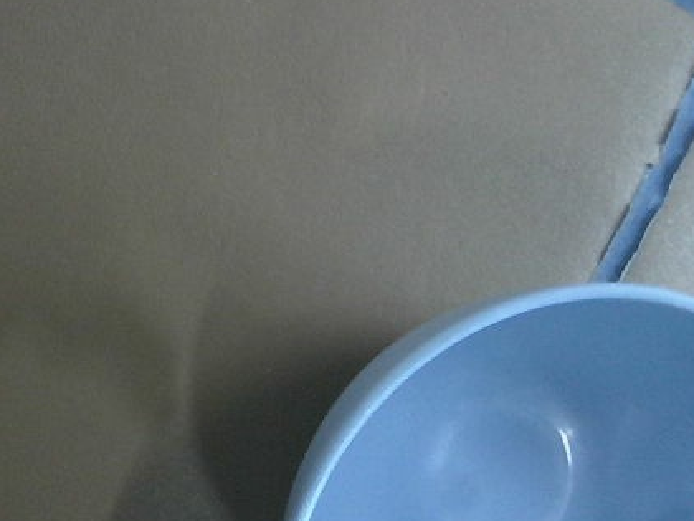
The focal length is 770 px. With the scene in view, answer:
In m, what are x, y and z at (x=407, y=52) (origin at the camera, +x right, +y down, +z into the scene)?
(0.016, -0.055, 0.204)

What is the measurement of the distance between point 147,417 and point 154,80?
3.43 inches

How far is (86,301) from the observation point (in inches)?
7.54

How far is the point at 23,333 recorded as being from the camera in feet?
0.619

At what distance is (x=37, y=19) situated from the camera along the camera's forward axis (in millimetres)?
179

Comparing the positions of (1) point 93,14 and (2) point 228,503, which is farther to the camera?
(2) point 228,503

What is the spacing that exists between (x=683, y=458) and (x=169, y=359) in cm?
13.7

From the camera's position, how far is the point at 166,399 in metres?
0.200

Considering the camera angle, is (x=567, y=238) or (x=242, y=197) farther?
(x=567, y=238)

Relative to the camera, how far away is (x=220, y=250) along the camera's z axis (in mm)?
199

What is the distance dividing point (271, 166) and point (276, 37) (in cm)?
3.3

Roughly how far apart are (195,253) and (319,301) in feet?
0.117

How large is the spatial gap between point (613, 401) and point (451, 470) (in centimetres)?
4.6

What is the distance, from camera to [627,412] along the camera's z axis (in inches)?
8.26

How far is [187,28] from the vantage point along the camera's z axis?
189 mm

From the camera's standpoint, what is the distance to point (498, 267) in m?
0.220

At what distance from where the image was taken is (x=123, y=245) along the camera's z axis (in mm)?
192

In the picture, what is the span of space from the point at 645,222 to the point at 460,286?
2.35 inches

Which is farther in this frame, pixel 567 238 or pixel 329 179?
pixel 567 238

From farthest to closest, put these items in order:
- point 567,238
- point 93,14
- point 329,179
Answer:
point 567,238 > point 329,179 > point 93,14

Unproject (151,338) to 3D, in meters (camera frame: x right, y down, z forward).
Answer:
(-0.051, 0.020, 0.197)

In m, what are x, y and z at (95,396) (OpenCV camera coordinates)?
(-0.065, 0.035, 0.196)

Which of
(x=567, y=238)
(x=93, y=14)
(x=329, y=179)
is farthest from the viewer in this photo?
(x=567, y=238)
